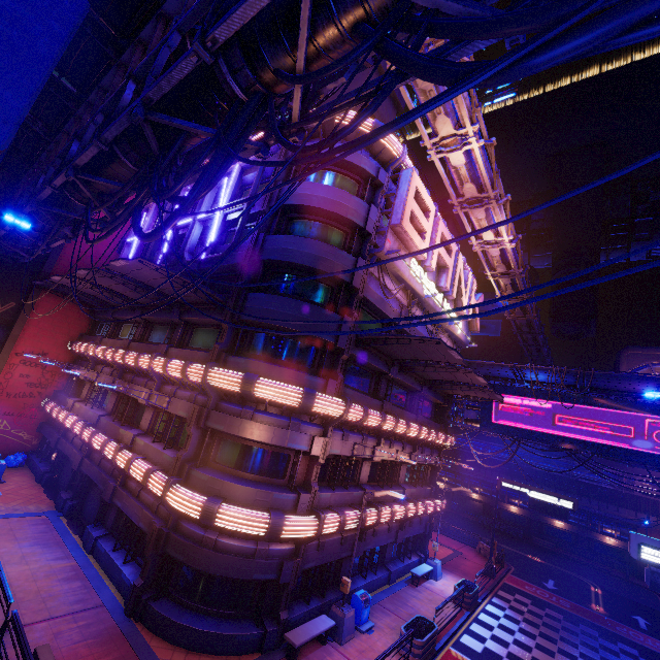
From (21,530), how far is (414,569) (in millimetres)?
21500

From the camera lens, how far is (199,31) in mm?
5512

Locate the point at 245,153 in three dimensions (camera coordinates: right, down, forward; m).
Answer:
(-1.99, -4.18, 7.81)

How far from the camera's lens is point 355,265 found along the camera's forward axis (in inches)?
621

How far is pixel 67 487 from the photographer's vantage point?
763 inches

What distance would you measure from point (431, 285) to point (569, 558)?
129 feet

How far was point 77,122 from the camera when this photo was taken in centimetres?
1460

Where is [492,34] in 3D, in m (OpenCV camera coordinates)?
(1.76, -3.21, 3.58)

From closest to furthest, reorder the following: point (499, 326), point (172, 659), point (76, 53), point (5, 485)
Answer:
point (172, 659)
point (76, 53)
point (5, 485)
point (499, 326)

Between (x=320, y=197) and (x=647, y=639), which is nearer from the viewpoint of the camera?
(x=320, y=197)

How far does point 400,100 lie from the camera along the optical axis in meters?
21.9

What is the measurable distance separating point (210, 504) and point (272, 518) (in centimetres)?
226

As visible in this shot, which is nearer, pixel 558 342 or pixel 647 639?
pixel 647 639

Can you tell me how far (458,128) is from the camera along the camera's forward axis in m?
17.4

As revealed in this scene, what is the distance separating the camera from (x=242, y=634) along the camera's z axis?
38.3 ft

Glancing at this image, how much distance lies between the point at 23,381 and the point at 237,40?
2956 centimetres

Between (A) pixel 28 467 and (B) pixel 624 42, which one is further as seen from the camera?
(A) pixel 28 467

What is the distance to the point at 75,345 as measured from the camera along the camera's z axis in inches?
992

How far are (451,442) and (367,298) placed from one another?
15.4m

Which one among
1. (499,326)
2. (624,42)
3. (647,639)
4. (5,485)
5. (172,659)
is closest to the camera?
(624,42)

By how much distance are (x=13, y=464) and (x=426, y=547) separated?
29707 millimetres

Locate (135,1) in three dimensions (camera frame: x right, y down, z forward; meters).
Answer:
(-5.83, -9.85, 9.90)

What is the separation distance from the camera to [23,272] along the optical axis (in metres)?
25.8
